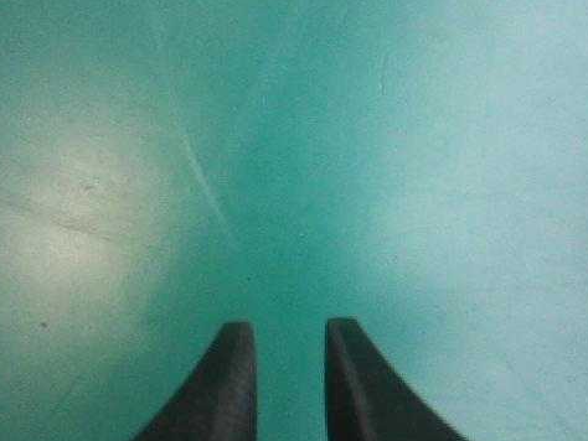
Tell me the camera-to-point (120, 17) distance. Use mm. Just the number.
199
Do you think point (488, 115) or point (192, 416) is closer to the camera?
point (192, 416)
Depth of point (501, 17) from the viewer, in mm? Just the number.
196
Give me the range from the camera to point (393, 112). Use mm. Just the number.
197
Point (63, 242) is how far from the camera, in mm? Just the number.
198
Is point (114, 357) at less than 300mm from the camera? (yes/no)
yes
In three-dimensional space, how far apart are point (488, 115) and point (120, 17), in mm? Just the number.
122
